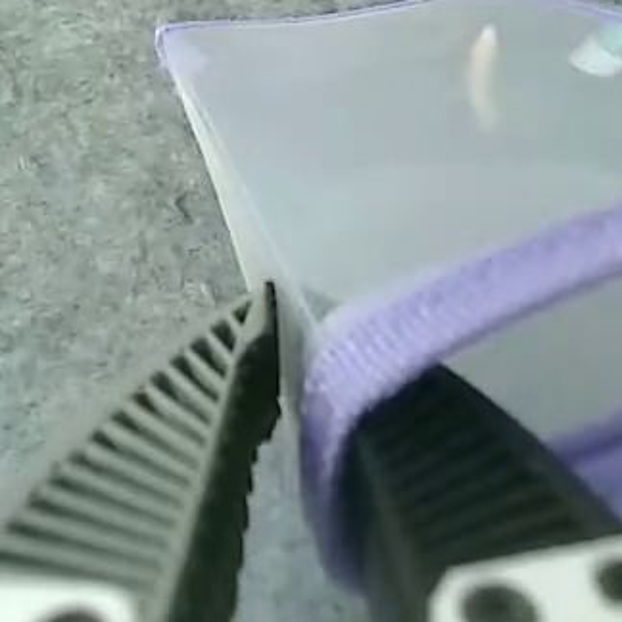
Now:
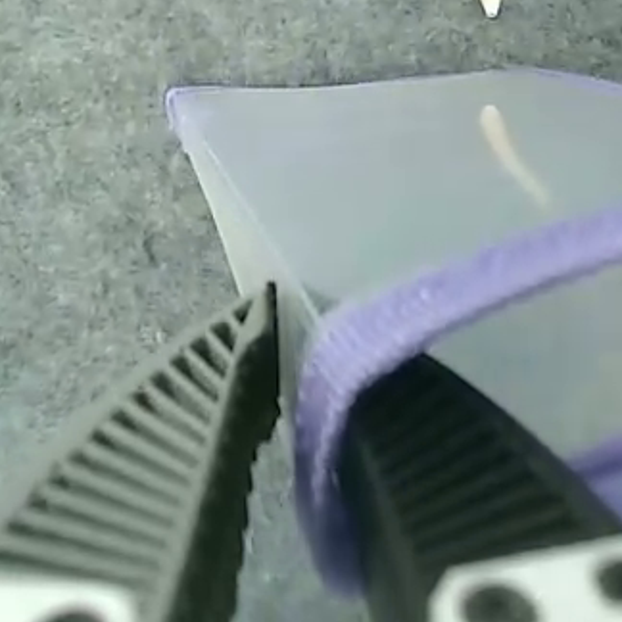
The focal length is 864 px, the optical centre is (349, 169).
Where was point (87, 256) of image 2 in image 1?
[122, 223]
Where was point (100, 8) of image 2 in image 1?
out of view
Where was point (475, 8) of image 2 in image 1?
out of view
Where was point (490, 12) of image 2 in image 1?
out of view
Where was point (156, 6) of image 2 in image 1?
out of view
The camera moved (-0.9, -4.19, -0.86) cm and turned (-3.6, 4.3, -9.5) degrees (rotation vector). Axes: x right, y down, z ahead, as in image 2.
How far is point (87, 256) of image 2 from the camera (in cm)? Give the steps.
In image 1: (122, 223)
Lens distortion: small
Without the rotation = (122, 223) rotated by (3.6, -4.3, 9.5) degrees = (50, 125)
Disparity in y = 125 − 256 = -131 px
Pixels from centre = 125 − 169 = -44 px
Depth = (focal length × move down − pixels from centre × move ahead) / disparity = (864 × (-4.19) − (-44) × (-0.86)) / (-131) = (-3620.16 − 37.84) / (-131) = -3658 / (-131) = 27.9 cm
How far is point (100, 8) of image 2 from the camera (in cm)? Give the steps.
In image 1: out of view, so can't triangulate
Depth ≈ 30.8 cm
